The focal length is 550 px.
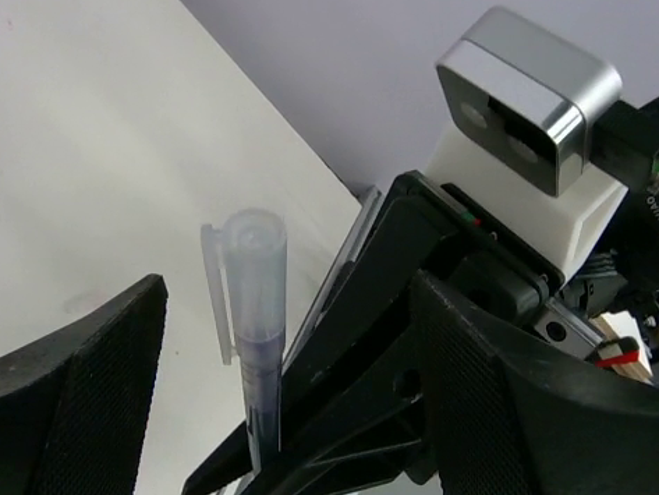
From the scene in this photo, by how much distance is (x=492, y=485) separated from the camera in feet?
0.299

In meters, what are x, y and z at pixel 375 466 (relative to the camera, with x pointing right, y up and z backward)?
(0.017, -0.081, -0.210)

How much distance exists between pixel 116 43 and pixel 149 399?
0.563 m

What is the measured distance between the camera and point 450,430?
4.48 inches

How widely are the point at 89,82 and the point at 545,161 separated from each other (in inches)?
20.00

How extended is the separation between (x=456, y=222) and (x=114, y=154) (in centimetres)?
42.6

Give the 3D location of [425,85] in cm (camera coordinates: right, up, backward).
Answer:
(13.4, 22.7, -76.5)

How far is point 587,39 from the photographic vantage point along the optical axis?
26.83 inches

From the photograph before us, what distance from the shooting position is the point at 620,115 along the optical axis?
132 millimetres

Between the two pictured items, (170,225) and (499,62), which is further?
(170,225)

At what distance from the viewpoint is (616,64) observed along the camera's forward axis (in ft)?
2.258

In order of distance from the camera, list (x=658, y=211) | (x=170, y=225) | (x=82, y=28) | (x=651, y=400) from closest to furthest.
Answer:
1. (x=651, y=400)
2. (x=658, y=211)
3. (x=170, y=225)
4. (x=82, y=28)

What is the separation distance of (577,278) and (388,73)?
1.990 feet

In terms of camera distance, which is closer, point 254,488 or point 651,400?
point 651,400

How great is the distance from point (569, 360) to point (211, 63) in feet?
2.297

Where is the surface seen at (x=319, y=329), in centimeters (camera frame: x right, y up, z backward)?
(-0.3, -2.7, -18.3)

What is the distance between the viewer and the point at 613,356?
1144 mm

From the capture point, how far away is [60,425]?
81mm

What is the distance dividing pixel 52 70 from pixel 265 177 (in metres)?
0.271

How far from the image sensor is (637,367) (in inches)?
45.87

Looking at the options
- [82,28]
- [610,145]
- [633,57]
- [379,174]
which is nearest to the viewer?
[610,145]

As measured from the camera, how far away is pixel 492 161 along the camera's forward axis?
17.1 centimetres

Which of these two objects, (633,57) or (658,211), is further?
(633,57)
